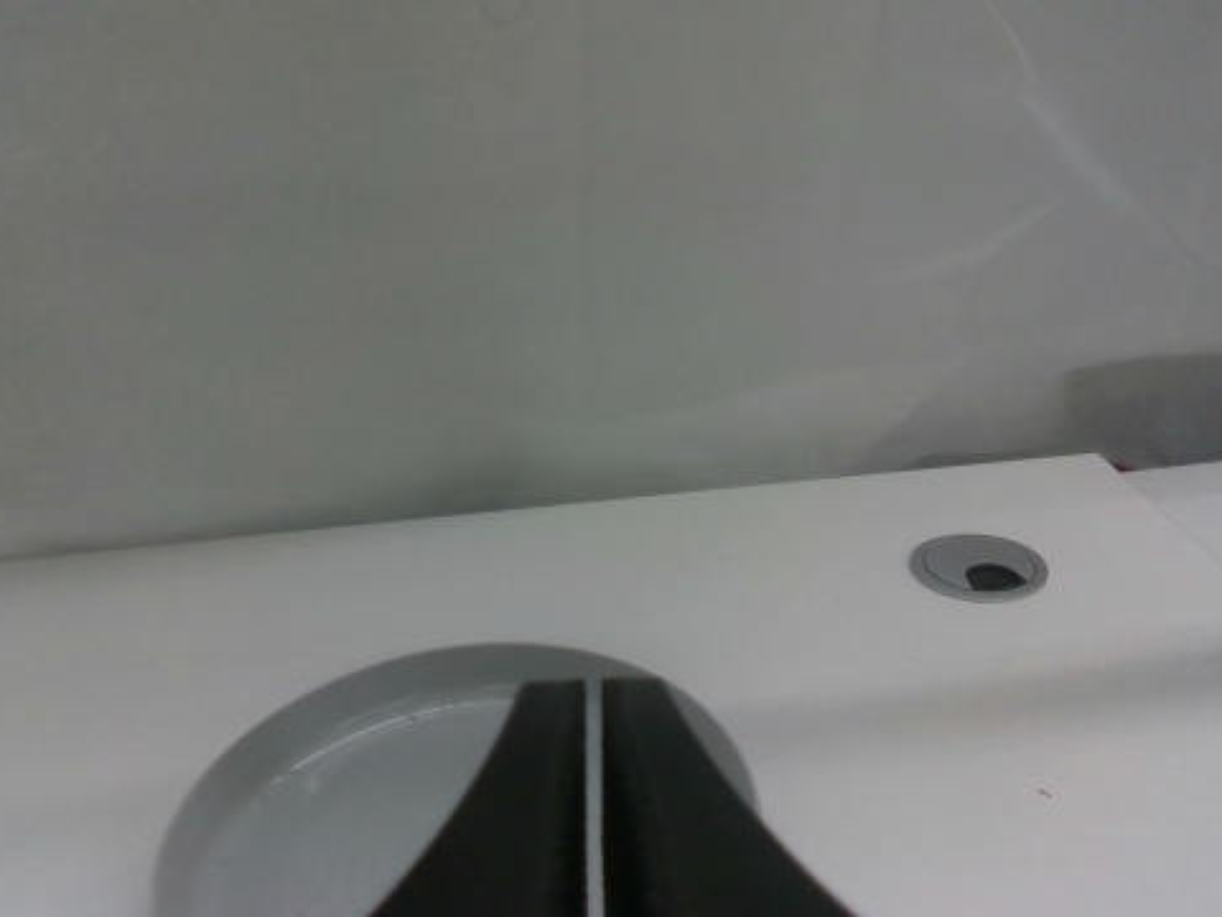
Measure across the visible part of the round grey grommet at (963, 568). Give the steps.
Real size: about 5.8 cm
Opposite edges: (910, 568), (1045, 568)
Size in pixels = 1045 - 910 = 135 px
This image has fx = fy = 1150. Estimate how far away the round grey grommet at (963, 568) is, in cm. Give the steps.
Distance = focal length * real size / size in pixels = 1150 * 5.8 / 135 = 49.4 cm
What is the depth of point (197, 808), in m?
0.373
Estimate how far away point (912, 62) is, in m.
0.575
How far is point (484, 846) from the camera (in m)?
0.083
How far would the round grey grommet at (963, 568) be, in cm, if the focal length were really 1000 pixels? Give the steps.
Distance = focal length * real size / size in pixels = 1000 * 5.8 / 135 = 43.0 cm
